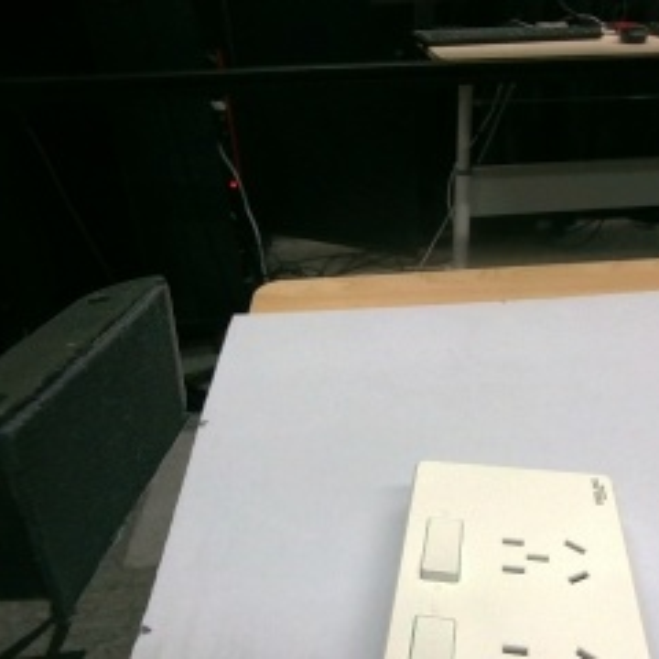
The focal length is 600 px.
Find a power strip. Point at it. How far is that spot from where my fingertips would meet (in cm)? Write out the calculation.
Where the fingertips would meet: at (457, 363), depth ≈ 11.2 cm
Power strip: at (514, 586), depth ≈ 20.8 cm
Ahead = object depth − fingertip depth = 20.8 − 11.2 = 9.6 cm
Right of the fingertips ≈ 2.9 cm
Down from the fingertips ≈ 8.4 cm
Straight-line distance = √(ahead² + right² + down²) = √(9.6² + 2.9² + 8.4²) = 13.1 cm
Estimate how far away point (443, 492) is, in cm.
24.8
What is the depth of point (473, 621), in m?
0.197
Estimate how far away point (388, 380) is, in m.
0.362
